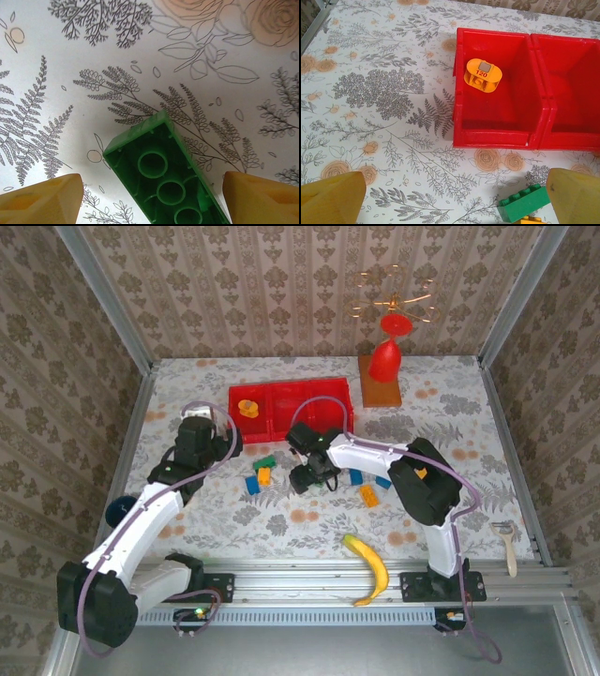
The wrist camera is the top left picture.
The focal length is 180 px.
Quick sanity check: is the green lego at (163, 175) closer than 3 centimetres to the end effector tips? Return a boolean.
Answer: true
